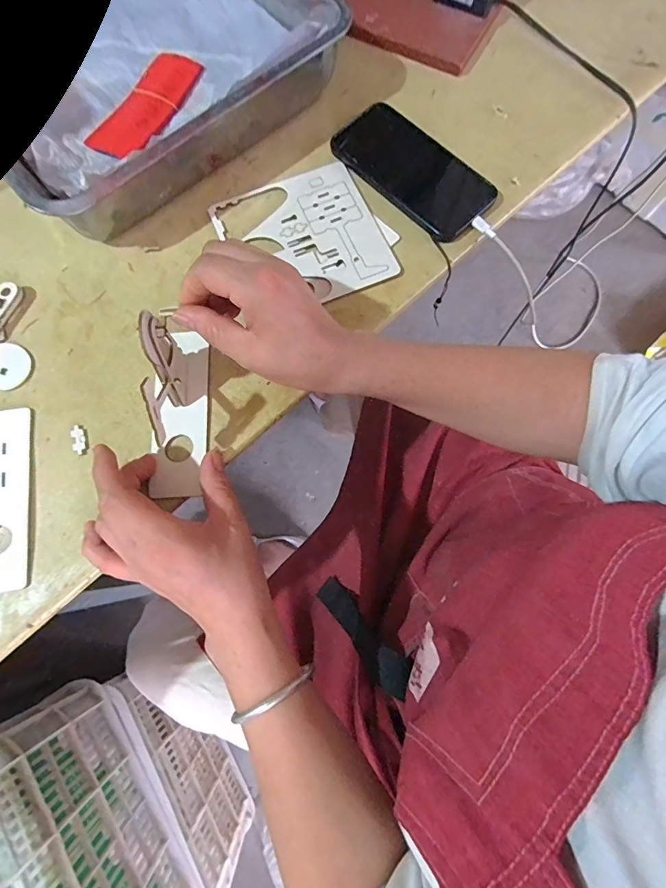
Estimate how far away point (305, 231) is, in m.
0.403
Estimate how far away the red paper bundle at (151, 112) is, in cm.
44.0
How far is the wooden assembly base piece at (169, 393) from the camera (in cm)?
32.8
